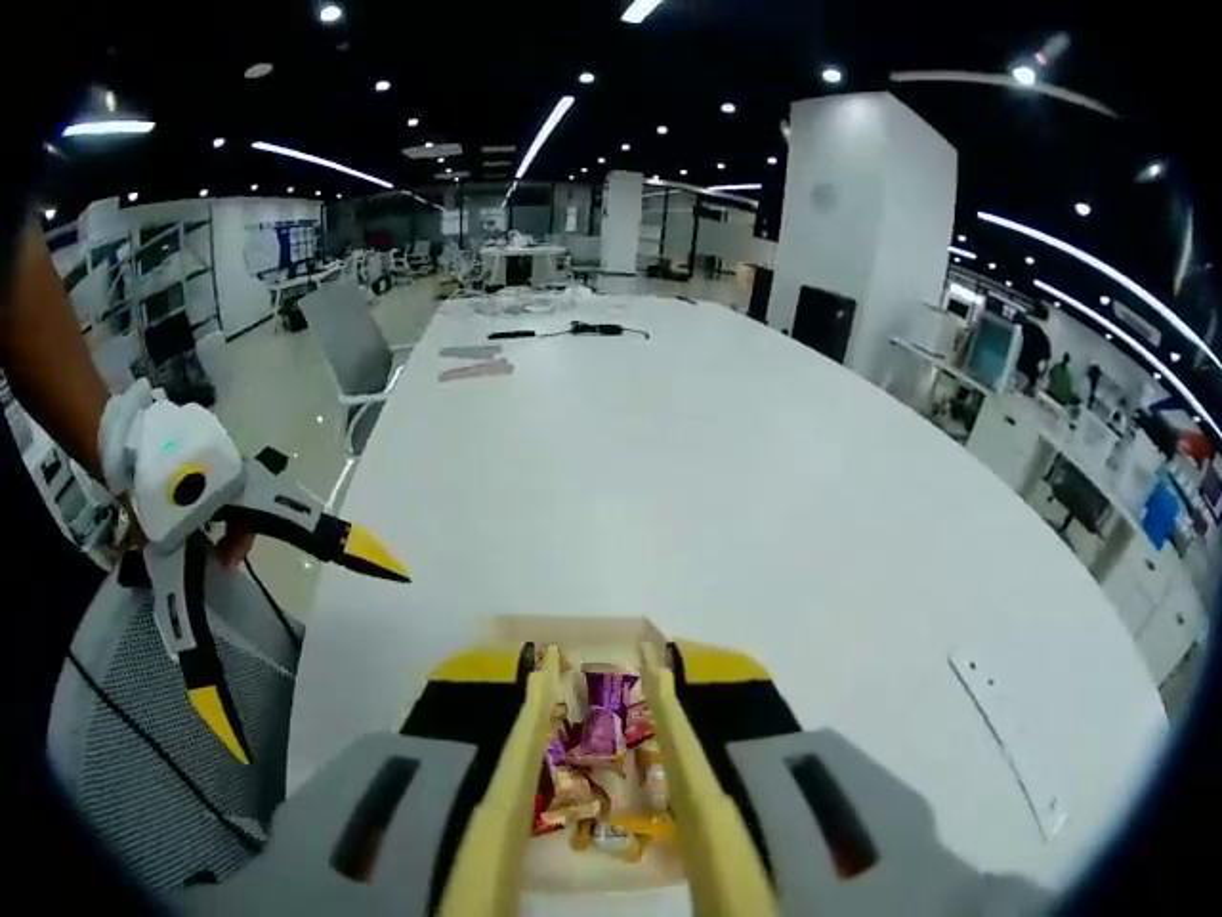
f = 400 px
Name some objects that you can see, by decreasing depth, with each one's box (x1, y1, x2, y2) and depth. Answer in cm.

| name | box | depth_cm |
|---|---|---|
| computer monitor | [790, 285, 855, 363] | 226.7 |
| gray mesh chair | [300, 279, 411, 455] | 120.1 |
| purple wrapped candy | [582, 665, 640, 722] | 23.2 |
| purple wrapped candy | [567, 707, 626, 774] | 20.0 |

